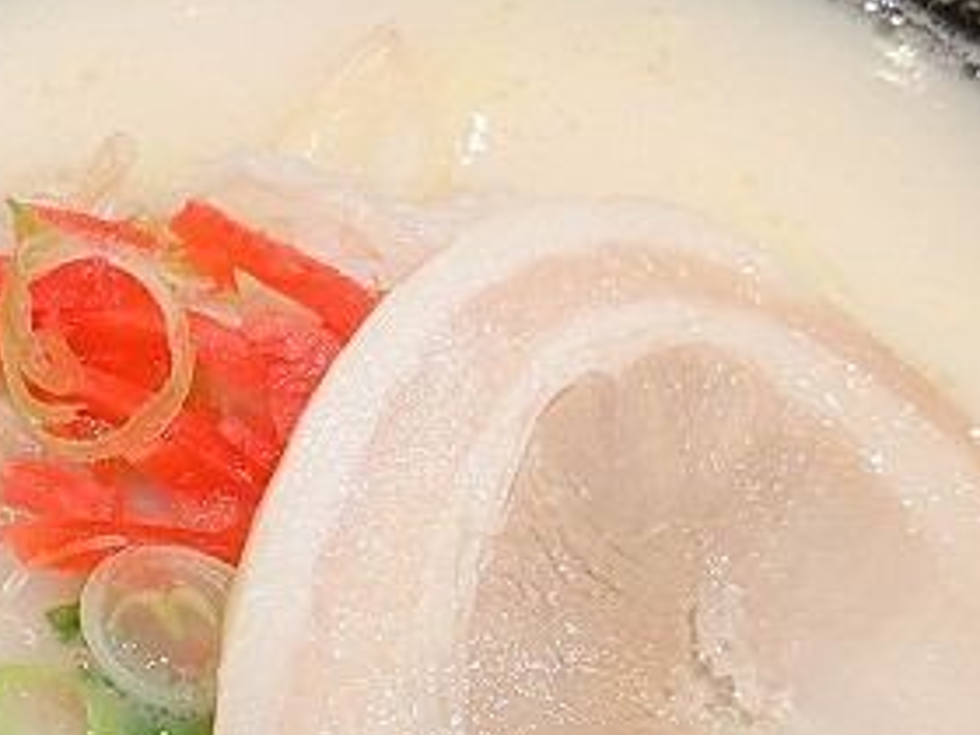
the sliced green onion @ (61, 362) aperture needed (cm) ... 1.7
